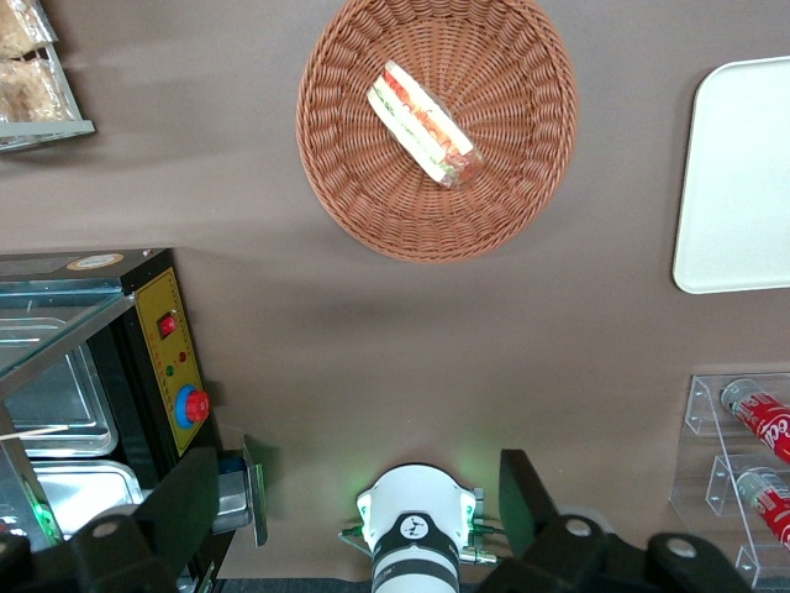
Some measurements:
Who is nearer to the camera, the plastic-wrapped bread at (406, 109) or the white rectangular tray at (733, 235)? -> the plastic-wrapped bread
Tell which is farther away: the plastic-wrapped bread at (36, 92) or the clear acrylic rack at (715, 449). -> the clear acrylic rack
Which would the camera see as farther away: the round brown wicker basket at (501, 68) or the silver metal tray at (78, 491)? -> the silver metal tray
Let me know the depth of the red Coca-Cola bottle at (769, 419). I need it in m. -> 0.587 metres
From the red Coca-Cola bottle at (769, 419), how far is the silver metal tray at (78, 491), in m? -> 0.906 metres
